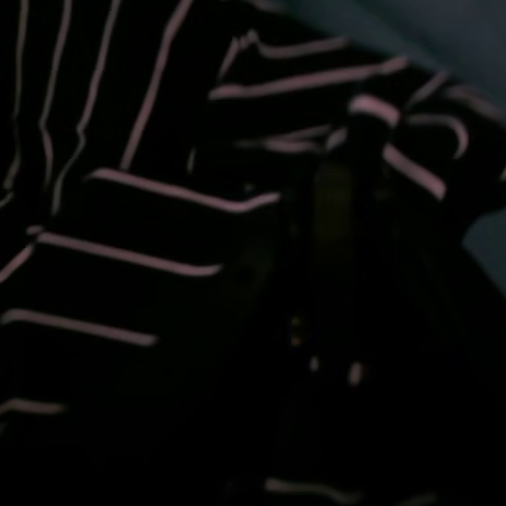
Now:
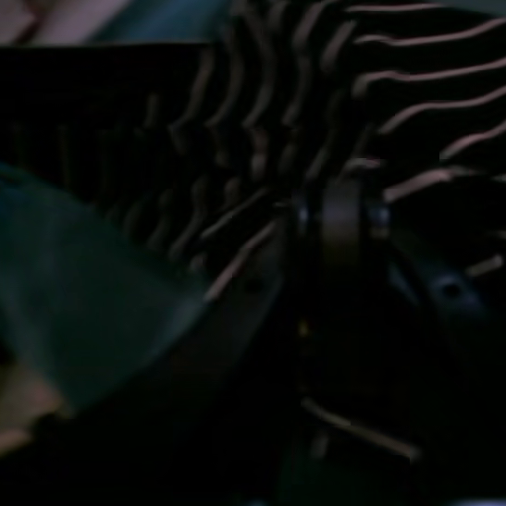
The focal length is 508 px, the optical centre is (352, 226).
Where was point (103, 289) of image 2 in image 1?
out of view
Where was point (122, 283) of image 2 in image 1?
out of view
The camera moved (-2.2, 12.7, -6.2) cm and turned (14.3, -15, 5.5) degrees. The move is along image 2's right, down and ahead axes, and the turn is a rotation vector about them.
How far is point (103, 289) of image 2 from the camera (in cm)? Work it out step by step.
Match in image 1: out of view, so can't triangulate
Depth ~ 36.3 cm
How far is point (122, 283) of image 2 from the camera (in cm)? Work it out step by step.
Match in image 1: out of view, so can't triangulate
Depth ~ 35.9 cm
